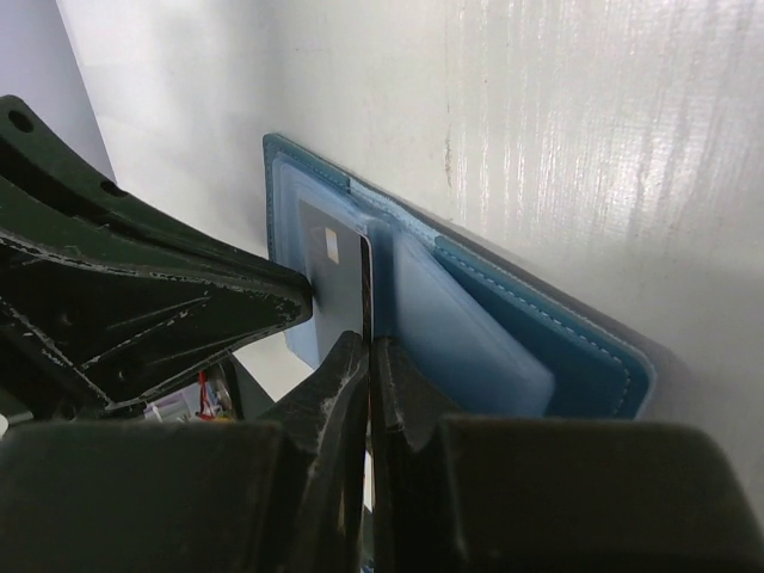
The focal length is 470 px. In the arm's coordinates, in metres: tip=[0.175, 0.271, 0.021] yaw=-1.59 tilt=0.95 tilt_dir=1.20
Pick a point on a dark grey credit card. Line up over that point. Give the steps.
Dark grey credit card: pixel (338, 253)
Going straight down, the gripper lands at: (400, 327)
Gap right in the picture: about -0.027 m
Gap up in the picture: about 0.017 m
Picture right, in the arm's axes = (cos(yaw), sin(yaw)) = (cos(-1.59), sin(-1.59)) = (-0.019, -1.000)
Picture up, in the arm's axes = (-sin(yaw), cos(yaw)) = (1.000, -0.019)
Move = gap right * picture right + gap up * picture up = -0.027 * (-0.019, -1.000) + 0.017 * (1.000, -0.019) = (0.018, 0.027) m
New position = tip + move = (0.175, 0.271) + (0.018, 0.027) = (0.193, 0.298) m
Length of the move = sqrt(0.018^2 + 0.027^2) = 0.032 m
Lined up before moving (within 0.02 m)? 0.032 >= 0.02, so no
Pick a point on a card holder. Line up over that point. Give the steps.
Card holder: pixel (492, 334)
Going straight down, the gripper lands at: (400, 327)
Gap right in the picture: about 0.038 m
Gap up in the picture: about 0.023 m
Picture right, in the arm's axes = (cos(yaw), sin(yaw)) = (cos(-1.59), sin(-1.59)) = (-0.019, -1.000)
Picture up, in the arm's axes = (-sin(yaw), cos(yaw)) = (1.000, -0.019)
Move = gap right * picture right + gap up * picture up = 0.038 * (-0.019, -1.000) + 0.023 * (1.000, -0.019) = (0.022, -0.038) m
New position = tip + move = (0.175, 0.271) + (0.022, -0.038) = (0.197, 0.233) m
Length of the move = sqrt(0.022^2 + (-0.038)^2) = 0.044 m
Lined up before moving (within 0.02 m)? 0.044 >= 0.02, so no
